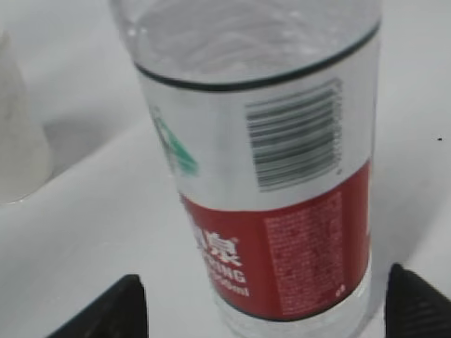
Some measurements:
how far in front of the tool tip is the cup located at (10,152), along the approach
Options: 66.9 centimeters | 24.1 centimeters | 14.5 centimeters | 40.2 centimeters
14.5 centimeters
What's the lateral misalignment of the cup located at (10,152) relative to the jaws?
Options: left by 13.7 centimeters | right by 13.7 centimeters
left by 13.7 centimeters
